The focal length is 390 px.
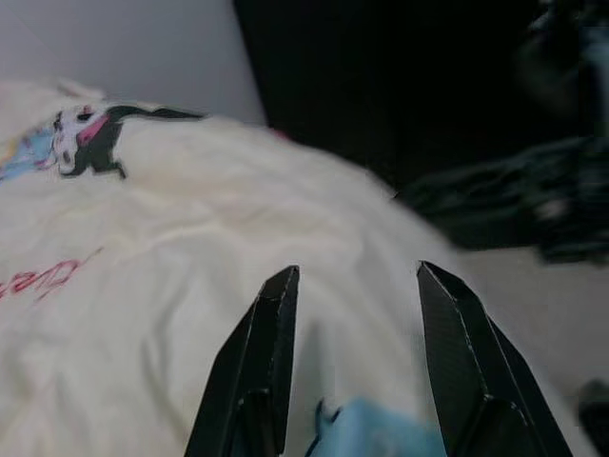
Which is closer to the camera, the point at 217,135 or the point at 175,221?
the point at 175,221

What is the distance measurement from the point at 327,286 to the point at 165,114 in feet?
1.110

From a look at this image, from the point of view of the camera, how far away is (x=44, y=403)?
15.1 cm

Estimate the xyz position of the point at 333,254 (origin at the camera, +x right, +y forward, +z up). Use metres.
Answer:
(0.012, 0.185, -0.012)

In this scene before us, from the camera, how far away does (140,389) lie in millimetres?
149

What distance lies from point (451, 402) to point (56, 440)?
140 millimetres

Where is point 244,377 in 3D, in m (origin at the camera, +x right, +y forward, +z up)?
(-0.012, 0.072, -0.027)

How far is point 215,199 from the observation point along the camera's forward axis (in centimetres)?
24.5

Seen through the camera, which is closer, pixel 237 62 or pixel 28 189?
pixel 28 189

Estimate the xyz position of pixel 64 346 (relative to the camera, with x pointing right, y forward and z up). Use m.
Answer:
(-0.114, 0.178, -0.053)

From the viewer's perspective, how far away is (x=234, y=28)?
960 millimetres

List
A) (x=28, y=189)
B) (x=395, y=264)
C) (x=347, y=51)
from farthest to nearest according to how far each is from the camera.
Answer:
1. (x=347, y=51)
2. (x=28, y=189)
3. (x=395, y=264)

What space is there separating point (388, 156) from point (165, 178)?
27.33 inches

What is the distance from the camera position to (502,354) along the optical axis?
0.075 metres

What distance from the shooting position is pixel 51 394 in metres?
0.154

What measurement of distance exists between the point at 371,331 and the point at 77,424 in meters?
0.117

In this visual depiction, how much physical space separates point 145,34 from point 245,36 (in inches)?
9.35

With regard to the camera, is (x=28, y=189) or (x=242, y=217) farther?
(x=28, y=189)

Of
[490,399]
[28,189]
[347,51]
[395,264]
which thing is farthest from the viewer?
[347,51]

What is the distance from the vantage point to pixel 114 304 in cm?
19.3

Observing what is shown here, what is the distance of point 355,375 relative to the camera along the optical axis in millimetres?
148

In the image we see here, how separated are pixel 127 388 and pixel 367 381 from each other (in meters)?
0.093

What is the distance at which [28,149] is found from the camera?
45.5 centimetres
